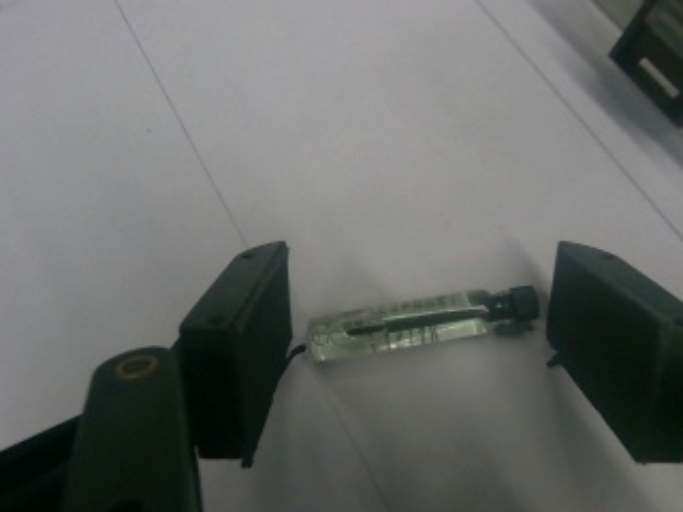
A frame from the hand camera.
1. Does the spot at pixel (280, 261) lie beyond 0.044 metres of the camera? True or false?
True
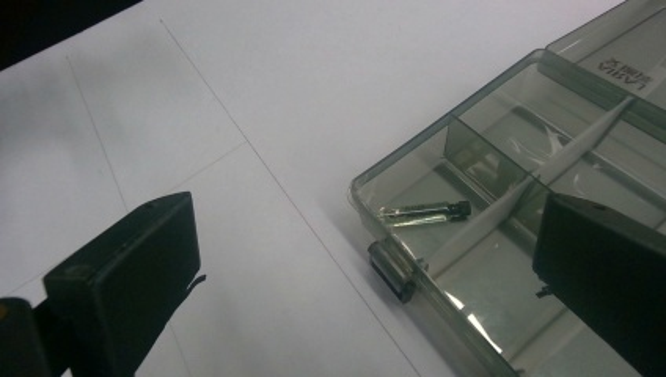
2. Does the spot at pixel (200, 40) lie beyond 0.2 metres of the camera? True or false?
True
